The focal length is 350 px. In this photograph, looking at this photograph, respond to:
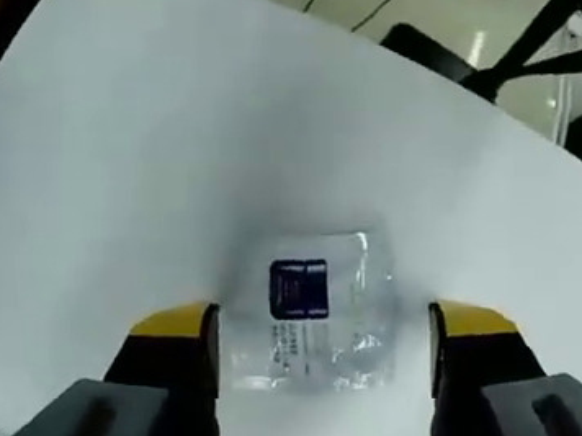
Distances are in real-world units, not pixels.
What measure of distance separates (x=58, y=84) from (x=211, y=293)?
0.143 metres

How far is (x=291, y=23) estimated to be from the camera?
0.139 m

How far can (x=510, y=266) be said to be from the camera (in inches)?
4.84

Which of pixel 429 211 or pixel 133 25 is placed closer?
pixel 429 211

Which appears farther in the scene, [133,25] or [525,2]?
[525,2]

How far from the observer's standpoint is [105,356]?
14.0cm

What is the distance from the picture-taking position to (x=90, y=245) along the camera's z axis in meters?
0.145

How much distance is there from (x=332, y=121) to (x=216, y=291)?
8.4 cm

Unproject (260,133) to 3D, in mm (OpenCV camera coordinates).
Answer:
(-13, -35, 139)

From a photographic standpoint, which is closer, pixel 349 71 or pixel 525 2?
pixel 349 71

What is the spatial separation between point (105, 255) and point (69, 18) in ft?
0.476

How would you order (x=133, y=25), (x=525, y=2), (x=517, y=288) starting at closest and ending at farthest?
(x=517, y=288) < (x=133, y=25) < (x=525, y=2)

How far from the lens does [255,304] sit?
0.441ft

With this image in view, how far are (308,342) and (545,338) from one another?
10.6cm

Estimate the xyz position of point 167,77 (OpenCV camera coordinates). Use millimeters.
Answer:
(-59, -63, 145)

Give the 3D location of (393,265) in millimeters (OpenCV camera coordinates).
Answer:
(38, 19, 128)

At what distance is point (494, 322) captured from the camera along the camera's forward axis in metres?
0.089

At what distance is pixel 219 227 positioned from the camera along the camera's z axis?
0.138m

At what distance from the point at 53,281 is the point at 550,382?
0.658 feet

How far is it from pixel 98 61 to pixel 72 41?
0.031 meters

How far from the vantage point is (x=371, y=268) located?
0.424 ft

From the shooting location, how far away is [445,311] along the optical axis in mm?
100

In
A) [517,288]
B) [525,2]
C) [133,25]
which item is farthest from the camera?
[525,2]
